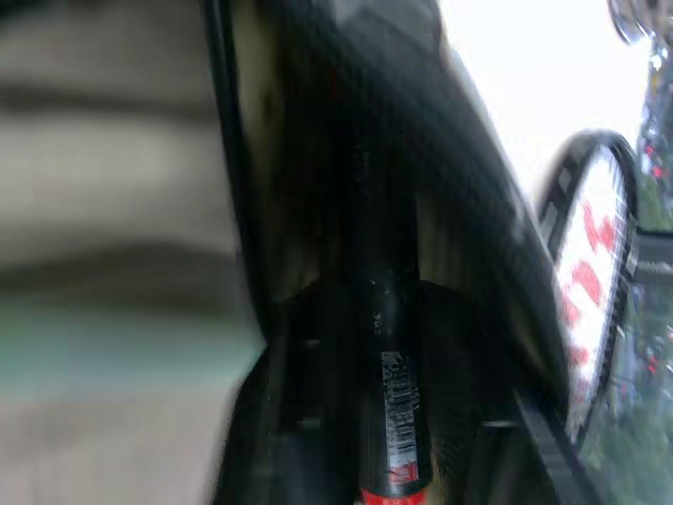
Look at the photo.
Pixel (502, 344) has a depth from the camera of seven centimetres.
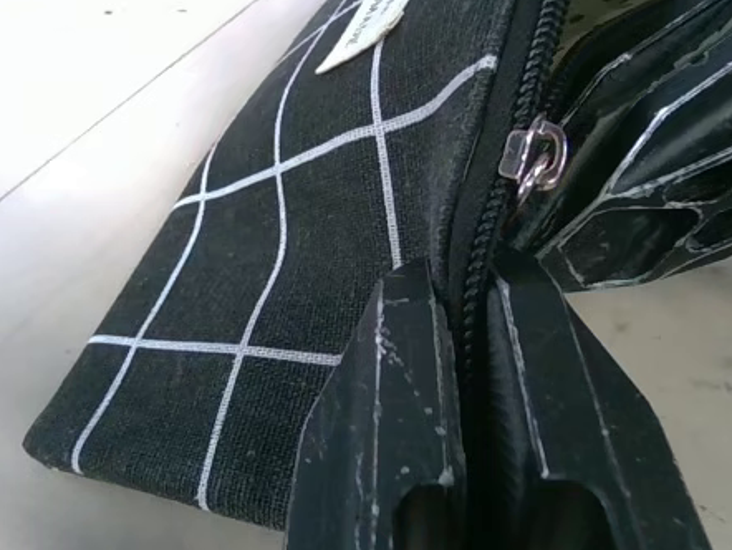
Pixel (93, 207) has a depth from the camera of eighteen centimetres.
